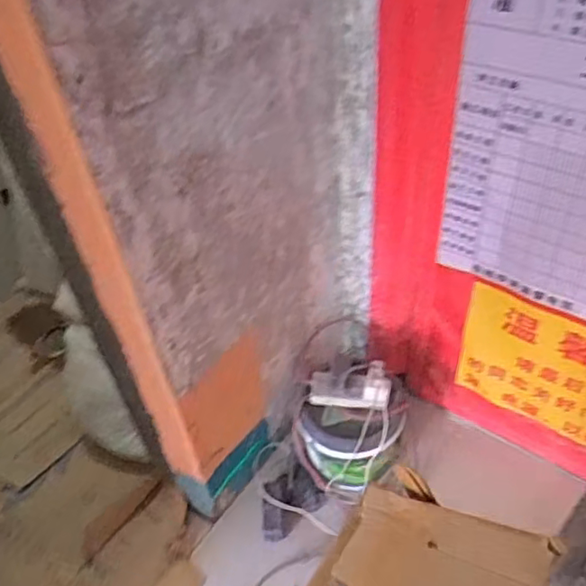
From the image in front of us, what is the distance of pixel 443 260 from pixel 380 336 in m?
0.353

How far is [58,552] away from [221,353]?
2.057 feet

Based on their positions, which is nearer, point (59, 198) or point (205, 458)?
point (59, 198)

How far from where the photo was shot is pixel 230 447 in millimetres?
1281

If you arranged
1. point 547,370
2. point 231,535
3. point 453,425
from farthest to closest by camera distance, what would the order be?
point 453,425 > point 231,535 > point 547,370

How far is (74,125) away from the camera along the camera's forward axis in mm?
703

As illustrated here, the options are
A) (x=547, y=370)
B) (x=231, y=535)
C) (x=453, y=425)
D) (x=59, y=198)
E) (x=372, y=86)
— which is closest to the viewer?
(x=59, y=198)

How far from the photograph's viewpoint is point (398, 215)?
1261mm

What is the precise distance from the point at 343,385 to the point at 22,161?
838mm

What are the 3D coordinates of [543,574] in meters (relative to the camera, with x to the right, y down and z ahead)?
(0.193, 0.217, 0.460)

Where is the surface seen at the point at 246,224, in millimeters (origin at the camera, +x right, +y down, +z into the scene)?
(-84, -124, 1075)

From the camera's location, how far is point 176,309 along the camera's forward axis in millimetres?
989

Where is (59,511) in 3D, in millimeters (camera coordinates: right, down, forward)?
(-555, 519, 1417)

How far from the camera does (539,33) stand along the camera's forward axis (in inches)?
30.93

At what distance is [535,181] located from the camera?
96.6 cm

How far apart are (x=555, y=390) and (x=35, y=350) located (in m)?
1.434

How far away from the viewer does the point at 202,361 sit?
112.4cm

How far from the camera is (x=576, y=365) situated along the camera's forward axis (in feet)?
3.855

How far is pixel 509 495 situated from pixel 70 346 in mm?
1101

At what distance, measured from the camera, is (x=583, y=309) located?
1.075 m

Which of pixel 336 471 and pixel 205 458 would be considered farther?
pixel 336 471

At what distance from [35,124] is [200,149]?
236 mm
